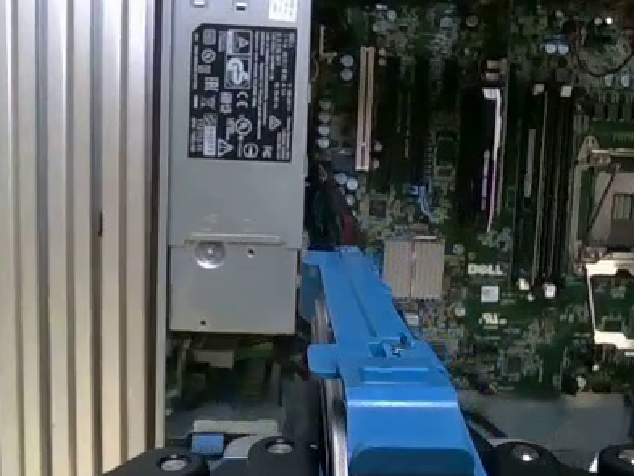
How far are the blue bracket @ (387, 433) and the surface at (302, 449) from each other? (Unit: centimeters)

~1.7 centimeters.

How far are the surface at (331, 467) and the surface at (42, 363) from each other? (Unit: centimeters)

~45.0 centimeters.

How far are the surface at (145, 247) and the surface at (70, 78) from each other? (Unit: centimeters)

~13.9 centimeters.

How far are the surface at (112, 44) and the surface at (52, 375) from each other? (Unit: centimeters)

~26.0 centimeters.

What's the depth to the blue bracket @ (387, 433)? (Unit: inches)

~4.2 inches.

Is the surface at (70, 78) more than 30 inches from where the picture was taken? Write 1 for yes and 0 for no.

0

